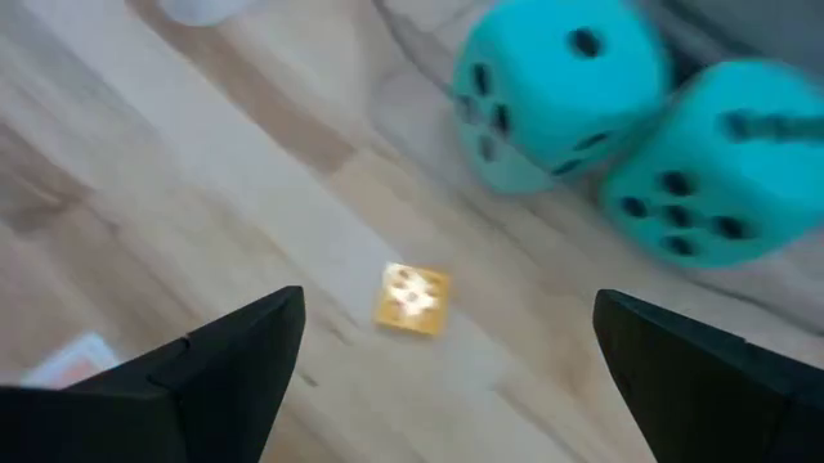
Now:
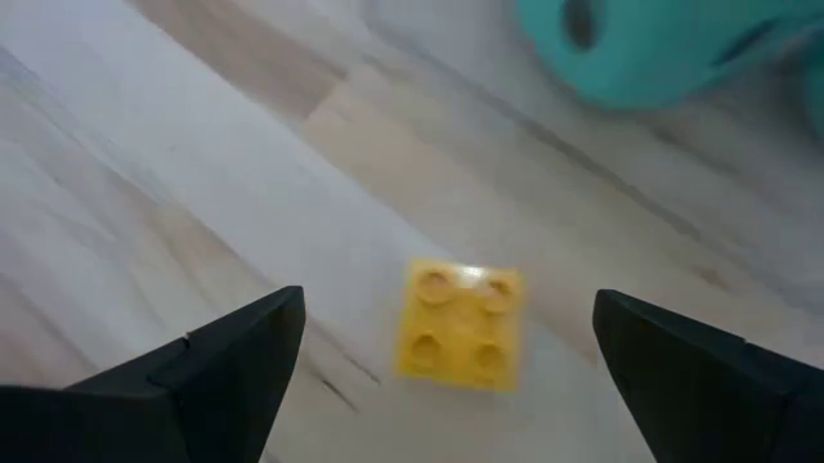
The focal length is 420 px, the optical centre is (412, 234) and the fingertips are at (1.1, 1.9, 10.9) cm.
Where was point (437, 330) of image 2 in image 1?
[401, 300]
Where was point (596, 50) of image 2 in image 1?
[494, 162]
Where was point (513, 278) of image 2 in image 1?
[444, 277]
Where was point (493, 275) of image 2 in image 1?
[433, 275]
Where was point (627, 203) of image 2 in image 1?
[510, 245]
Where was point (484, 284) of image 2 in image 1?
[428, 279]
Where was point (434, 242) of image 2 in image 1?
[399, 255]
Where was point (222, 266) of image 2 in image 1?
[270, 258]
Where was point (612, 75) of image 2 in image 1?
[502, 177]
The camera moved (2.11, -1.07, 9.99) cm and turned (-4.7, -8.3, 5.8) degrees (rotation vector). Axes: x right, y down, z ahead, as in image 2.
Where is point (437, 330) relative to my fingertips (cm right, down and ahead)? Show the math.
In image 1: (401, 300)
Lens distortion: small
Corrected for the turn = (401, 300) rotated by (4.7, 8.3, -5.8) degrees = (467, 263)
Disparity in y = 263 - 330 = -67 px
Pixels from centre = 263 - 234 = 29 px
Depth = (focal length · move down - pixels from centre · move ahead) / disparity = (420 · (-1.07) - 29 · 9.99) / (-67) = (-449.4 - 289.71) / (-67) = -739.11 / (-67) = 11.0 cm
Right of the camera = (x - centre x) · depth / focal length = (437 - 412) · 11.0 / 420 = 0.7 cm
Down from the camera = (y - centre y) · depth / focal length = (330 - 234) · 11.0 / 420 = 2.5 cm
From the fingertips = (right, down, depth) - fingertips = (0.7, 2.5, 11.0) - (1.1, 1.9, 10.9) = (-0.4, 0.6, 0.1) cm
Between the fingers? yes
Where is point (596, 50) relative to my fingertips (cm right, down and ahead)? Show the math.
In image 1: (494, 162)
Lens distortion: small
Corrected for the turn = (494, 162) rotated by (4.7, 8.3, -5.8) degrees = (552, 111)
Disparity in y = 111 - 50 = 61 px
Pixels from centre = 111 - 234 = -123 px
Depth = (focal length · move down - pixels from centre · move ahead) / disparity = (420 · (-1.07) - (-123) · 9.99) / 61 = (-449.4 - (-1228.77)) / 61 = 779.37 / 61 = 12.8 cm
Right of the camera = (x - centre x) · depth / focal length = (596 - 412) · 12.8 / 420 = 5.6 cm
Down from the camera = (y - centre y) · depth / focal length = (50 - 234) · 12.8 / 420 = -5.6 cm
From the fingertips = (right, down, depth) - fingertips = (5.6, -5.6, 12.8) - (1.1, 1.9, 10.9) = (4.5, -7.5, 1.9) cm
Between the fingers? no
